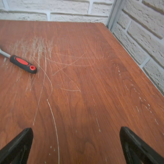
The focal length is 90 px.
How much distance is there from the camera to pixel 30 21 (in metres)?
0.31

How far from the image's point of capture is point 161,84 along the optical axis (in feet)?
0.91

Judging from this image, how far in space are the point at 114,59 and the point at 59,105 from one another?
195 millimetres

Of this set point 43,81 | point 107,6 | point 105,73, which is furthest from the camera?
point 107,6

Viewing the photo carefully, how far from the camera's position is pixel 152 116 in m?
0.18

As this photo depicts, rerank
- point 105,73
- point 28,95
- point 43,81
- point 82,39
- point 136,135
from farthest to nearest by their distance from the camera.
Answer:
point 82,39 > point 105,73 > point 43,81 > point 28,95 > point 136,135

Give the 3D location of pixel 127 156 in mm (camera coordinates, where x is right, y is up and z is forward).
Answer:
(42, -65, 89)

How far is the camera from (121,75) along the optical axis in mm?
233

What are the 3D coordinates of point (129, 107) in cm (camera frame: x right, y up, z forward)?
(9.3, -4.6, 18.6)

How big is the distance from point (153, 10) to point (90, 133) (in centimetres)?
35.6

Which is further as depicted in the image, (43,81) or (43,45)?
(43,45)

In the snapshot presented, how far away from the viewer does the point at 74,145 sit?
0.423 feet

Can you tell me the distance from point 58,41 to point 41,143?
0.24 m

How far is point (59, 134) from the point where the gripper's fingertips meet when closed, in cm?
5.2

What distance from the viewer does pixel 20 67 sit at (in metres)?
0.18

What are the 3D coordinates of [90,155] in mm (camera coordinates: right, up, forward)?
(12, -93, 127)

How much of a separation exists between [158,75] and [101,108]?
22.8cm

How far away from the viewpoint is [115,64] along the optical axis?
0.830 feet

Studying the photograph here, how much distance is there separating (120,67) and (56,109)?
0.19m

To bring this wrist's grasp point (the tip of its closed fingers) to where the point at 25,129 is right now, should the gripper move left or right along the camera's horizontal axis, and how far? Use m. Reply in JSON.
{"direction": "left", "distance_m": 0.049}

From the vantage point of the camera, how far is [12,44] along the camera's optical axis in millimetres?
225

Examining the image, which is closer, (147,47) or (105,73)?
(105,73)

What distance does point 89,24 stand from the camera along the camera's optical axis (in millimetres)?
367

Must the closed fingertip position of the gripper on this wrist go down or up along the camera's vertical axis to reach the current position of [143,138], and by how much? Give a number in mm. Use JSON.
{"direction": "down", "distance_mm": 36}

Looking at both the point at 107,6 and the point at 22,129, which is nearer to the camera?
the point at 22,129

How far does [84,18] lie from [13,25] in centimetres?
26.2

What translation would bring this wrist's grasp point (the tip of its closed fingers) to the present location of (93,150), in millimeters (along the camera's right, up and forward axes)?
(19, -40, 35)
